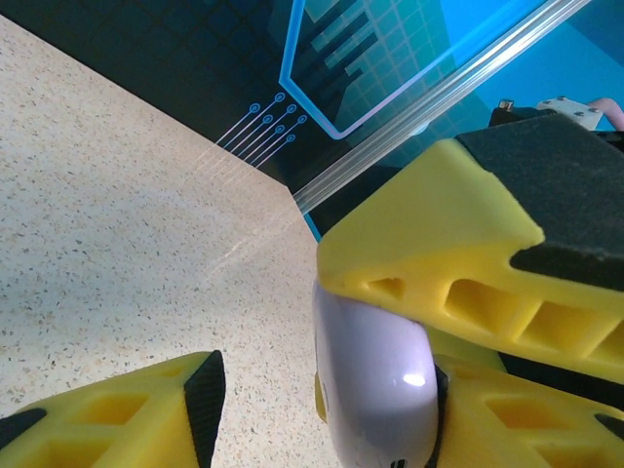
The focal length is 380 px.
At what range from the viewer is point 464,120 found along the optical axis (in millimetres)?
733

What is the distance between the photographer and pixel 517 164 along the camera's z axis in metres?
0.068

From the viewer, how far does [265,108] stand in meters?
0.600

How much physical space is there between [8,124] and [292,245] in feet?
1.327

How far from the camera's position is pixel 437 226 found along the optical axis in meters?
0.063

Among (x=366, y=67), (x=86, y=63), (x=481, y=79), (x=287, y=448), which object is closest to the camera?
(x=287, y=448)

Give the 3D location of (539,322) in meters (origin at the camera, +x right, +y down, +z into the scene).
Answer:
(0.040, 0.016, 0.066)

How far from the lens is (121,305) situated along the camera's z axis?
10.43 inches

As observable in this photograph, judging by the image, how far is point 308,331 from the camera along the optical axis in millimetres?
482

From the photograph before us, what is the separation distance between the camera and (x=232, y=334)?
1.146ft

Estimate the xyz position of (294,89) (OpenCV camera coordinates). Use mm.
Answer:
(-27, -226, 594)

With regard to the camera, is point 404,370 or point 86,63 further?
point 86,63

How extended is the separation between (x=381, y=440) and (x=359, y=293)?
2.6cm

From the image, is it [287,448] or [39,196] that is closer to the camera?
[39,196]

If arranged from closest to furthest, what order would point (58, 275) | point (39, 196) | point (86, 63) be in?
point (58, 275)
point (39, 196)
point (86, 63)

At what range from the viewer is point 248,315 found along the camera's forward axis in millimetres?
391

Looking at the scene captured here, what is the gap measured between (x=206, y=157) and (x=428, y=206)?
516mm

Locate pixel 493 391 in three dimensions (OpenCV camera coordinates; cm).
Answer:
(3.3, 2.8, 6.8)

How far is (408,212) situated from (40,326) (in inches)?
8.97

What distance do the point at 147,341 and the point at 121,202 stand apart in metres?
0.133

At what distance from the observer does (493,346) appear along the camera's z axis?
2.65 inches

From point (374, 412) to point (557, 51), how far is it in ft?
2.734

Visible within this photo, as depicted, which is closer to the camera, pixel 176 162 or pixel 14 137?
pixel 14 137
